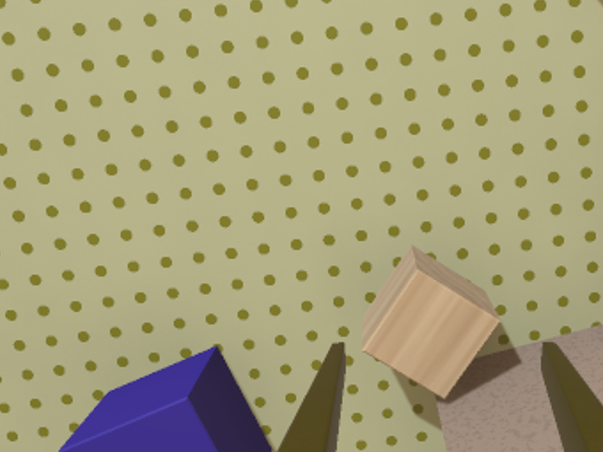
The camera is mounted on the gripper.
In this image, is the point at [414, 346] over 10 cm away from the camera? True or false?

True

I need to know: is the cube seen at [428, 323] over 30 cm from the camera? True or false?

False

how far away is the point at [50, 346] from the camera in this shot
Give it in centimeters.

25 cm

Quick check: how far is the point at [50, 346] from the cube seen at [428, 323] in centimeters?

14 cm

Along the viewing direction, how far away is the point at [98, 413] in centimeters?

23 cm

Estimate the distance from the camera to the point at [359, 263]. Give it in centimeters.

23 cm

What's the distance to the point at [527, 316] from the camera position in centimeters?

23 cm

